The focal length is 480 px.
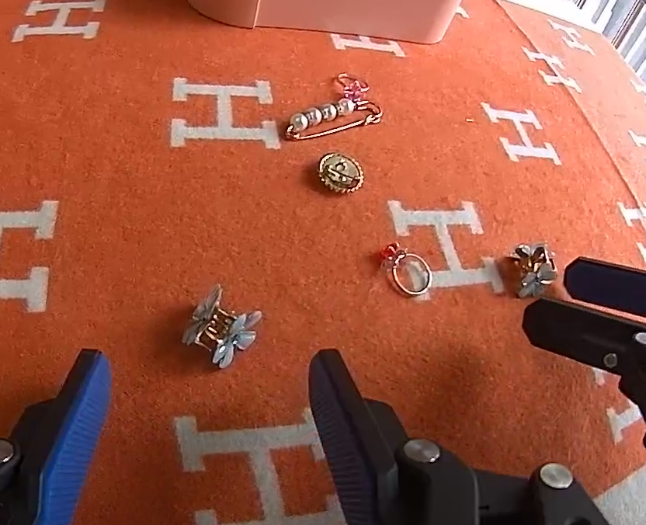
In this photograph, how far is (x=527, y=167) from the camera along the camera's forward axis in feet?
0.794

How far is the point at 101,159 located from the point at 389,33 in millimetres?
189

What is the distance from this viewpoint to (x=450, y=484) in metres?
0.071

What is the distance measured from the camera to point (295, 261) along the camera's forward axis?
0.553 ft

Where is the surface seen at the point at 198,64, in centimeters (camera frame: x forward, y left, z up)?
(20.8, 5.7, 9.5)

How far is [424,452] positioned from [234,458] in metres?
0.070

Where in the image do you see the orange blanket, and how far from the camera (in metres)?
(120, 259), 0.148 metres

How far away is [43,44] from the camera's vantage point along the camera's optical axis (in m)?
0.188

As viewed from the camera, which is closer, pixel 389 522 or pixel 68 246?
pixel 389 522

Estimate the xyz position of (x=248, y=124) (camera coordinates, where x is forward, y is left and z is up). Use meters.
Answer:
(0.196, 0.030, 0.059)

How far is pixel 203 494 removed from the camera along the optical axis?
0.121 m

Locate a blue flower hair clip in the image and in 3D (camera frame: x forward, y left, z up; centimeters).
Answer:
(220,328), at (13.8, 3.0, -2.0)

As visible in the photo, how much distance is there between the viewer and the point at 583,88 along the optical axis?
0.331 m

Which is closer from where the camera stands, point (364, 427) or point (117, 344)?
point (364, 427)

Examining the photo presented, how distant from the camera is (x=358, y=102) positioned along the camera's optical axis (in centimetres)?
22.2

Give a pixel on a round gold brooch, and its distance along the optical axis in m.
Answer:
(340, 174), 0.190 m

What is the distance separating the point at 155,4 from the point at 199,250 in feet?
0.535

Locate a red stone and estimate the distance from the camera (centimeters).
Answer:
(409,273), 18.0 centimeters

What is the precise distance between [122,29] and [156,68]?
0.039 metres

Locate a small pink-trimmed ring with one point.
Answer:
(350,85)

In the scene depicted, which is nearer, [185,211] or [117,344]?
[117,344]

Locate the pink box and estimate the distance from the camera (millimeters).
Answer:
[340,5], 239 millimeters

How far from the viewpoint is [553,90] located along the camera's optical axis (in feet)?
1.005
